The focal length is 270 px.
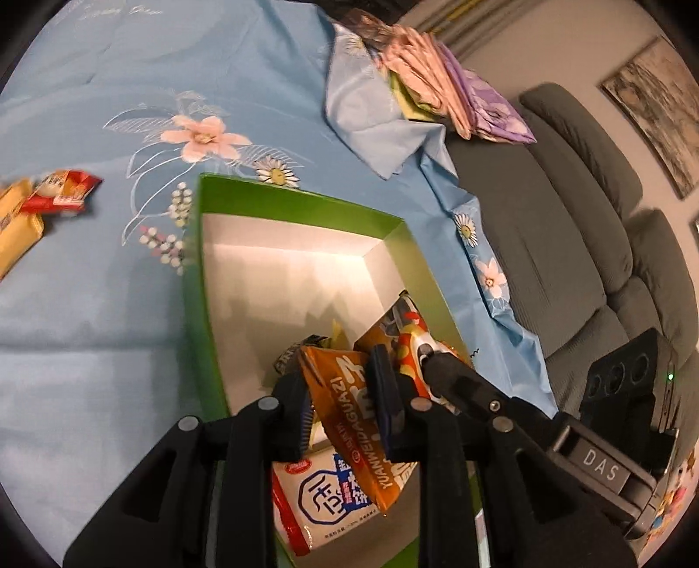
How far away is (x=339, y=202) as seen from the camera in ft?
0.684

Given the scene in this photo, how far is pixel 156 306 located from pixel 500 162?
0.761 metres

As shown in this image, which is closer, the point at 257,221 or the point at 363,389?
the point at 363,389

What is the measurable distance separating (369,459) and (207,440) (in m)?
0.059

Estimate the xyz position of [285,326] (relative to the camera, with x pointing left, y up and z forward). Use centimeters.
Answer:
(5.1, -3.1, 20.3)

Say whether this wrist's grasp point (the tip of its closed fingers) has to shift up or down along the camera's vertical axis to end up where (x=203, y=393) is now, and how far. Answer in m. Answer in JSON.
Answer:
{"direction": "down", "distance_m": 0.025}

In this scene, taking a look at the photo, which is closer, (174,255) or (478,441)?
(478,441)

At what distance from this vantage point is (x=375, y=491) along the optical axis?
7.9cm

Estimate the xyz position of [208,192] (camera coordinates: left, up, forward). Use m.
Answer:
(0.089, 0.059, 0.145)

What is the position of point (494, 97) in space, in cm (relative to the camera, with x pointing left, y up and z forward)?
(-44.0, 57.2, 57.5)

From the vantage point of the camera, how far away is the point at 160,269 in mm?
159

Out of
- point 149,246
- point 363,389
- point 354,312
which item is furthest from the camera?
point 354,312

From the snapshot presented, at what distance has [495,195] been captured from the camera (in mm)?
554

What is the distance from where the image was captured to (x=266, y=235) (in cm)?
21.2

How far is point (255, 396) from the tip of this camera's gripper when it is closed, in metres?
0.080

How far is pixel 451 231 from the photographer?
0.503m

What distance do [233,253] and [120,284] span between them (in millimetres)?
96

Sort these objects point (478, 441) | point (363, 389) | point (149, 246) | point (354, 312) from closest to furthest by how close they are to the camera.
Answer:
point (478, 441)
point (363, 389)
point (149, 246)
point (354, 312)

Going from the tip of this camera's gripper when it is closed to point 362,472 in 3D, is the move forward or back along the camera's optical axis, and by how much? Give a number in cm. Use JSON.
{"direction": "back", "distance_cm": 4.6}

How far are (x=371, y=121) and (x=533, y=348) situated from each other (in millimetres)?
596

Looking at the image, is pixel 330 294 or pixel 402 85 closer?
pixel 330 294

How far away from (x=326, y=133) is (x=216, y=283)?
376 millimetres

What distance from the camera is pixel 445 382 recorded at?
0.113m

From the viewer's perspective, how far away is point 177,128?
0.725 feet

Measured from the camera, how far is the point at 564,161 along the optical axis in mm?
556

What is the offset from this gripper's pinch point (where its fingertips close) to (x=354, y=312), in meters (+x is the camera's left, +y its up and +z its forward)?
(-0.004, 0.010, 0.128)
